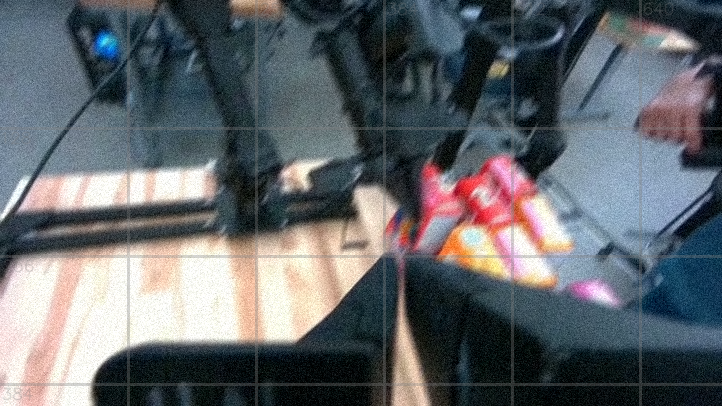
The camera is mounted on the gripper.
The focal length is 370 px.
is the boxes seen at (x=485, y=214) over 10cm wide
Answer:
no
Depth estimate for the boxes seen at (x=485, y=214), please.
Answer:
Roughly 39.5cm from the viewpoint.
